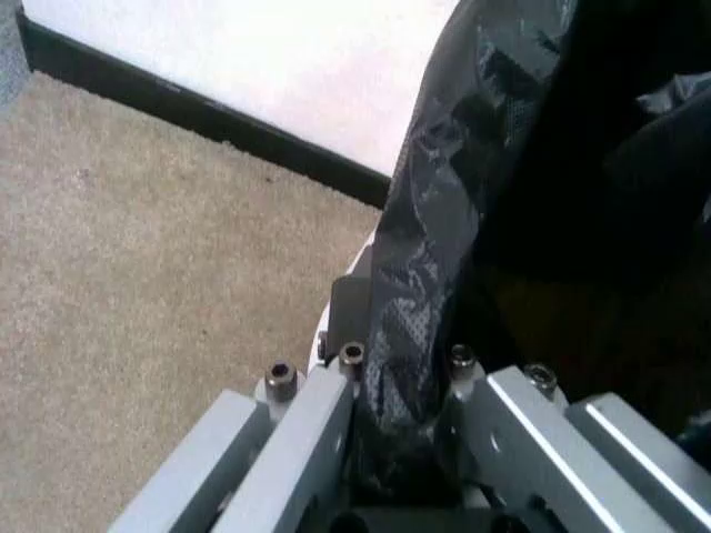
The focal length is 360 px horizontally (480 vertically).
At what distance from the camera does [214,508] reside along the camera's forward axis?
0.221ft

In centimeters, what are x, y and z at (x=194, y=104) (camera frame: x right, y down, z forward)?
(-23.6, -18.0, 52.7)

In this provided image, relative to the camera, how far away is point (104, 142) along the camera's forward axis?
1.608 feet

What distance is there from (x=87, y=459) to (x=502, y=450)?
1.303 ft

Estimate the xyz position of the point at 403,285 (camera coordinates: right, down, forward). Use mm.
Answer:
(11, 3, 86)

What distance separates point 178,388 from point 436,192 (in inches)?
15.23

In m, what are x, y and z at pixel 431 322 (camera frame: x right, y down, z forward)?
(0.018, 0.010, 0.084)

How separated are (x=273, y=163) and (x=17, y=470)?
0.408 meters

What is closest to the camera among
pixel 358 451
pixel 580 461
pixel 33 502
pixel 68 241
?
pixel 580 461

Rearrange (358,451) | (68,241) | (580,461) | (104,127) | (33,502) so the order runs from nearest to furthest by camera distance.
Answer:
(580,461) < (358,451) < (33,502) < (68,241) < (104,127)

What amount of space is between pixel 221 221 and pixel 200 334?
13.4 centimetres

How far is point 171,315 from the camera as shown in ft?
1.384

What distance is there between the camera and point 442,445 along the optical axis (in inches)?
3.45

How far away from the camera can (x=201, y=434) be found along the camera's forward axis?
0.073 m

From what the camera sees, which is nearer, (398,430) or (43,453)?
(398,430)

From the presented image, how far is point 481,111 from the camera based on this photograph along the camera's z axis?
0.085 m

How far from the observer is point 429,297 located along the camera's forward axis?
84 mm

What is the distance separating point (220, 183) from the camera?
531mm

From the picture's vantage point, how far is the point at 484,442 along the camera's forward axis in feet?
0.276

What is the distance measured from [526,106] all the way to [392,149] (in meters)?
0.487

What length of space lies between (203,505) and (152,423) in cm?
36.3

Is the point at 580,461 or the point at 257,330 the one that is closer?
the point at 580,461

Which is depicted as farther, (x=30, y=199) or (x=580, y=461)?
(x=30, y=199)
